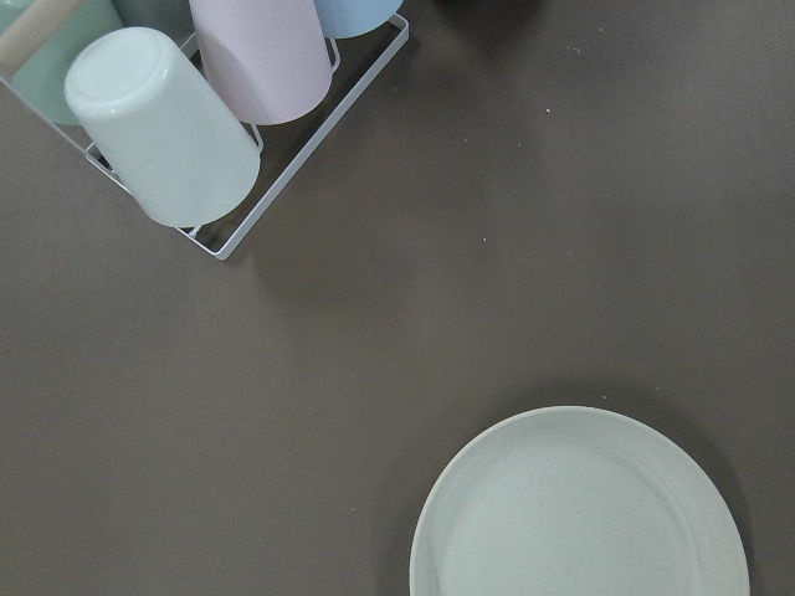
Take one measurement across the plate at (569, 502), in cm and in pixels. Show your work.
Physical size ≈ 18.2 cm
Edge pixels: (426, 501), (723, 501)
Size in pixels = 723 - 426 = 297 px
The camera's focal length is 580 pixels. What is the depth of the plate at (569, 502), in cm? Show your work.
Distance = focal length * physical size / size in pixels = 580 * 18.2 / 297 = 35.5 cm
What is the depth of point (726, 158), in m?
0.416
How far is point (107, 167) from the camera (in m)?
0.432
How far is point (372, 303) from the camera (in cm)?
40.5
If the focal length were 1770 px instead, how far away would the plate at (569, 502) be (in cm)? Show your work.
Distance = focal length * physical size / size in pixels = 1770 * 18.2 / 297 = 108.5 cm
